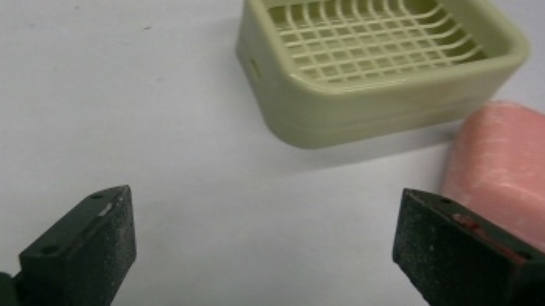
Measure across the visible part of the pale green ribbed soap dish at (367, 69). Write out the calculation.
True size ~ 12.1 cm
Edges: (246, 73), (511, 73)
Size in pixels = 511 - 246 = 265 px
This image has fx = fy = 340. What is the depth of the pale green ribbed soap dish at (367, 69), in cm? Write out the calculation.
Distance from the camera = focal length * true size / size in pixels = 340 * 12.1 / 265 = 15.5 cm
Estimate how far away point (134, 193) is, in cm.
13.9
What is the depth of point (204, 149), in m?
0.152
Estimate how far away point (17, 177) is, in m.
0.138
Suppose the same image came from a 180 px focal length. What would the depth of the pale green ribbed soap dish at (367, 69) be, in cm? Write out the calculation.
Distance from the camera = focal length * true size / size in pixels = 180 * 12.1 / 265 = 8.2 cm
